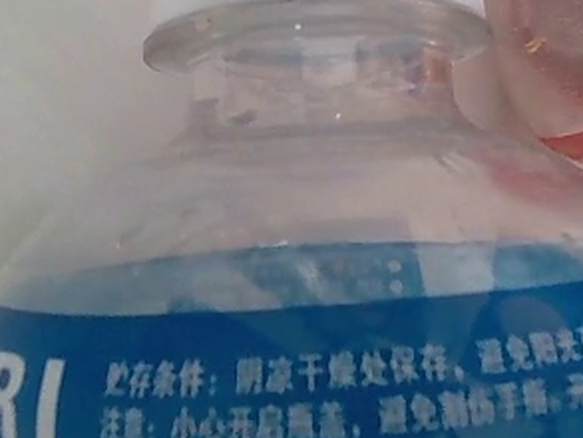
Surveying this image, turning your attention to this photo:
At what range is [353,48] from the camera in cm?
7.4

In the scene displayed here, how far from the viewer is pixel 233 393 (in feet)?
0.18

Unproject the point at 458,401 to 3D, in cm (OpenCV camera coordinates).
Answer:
(1.1, 1.2, 5.3)

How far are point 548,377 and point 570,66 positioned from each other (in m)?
0.06

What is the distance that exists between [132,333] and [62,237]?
0.02 meters

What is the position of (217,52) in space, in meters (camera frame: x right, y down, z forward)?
(-0.007, -0.016, 0.076)

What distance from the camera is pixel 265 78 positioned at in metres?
0.07

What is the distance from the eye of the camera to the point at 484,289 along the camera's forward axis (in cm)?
5.7

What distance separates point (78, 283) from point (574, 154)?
0.271 feet

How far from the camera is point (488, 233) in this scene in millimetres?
61

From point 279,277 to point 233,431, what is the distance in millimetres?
11

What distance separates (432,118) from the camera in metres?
0.07

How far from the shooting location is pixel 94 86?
10.9 cm

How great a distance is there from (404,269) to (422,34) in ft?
0.09

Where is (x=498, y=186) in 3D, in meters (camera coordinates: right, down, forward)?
(0.018, -0.003, 0.066)

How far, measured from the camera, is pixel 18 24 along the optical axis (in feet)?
0.35

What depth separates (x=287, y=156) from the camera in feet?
0.23
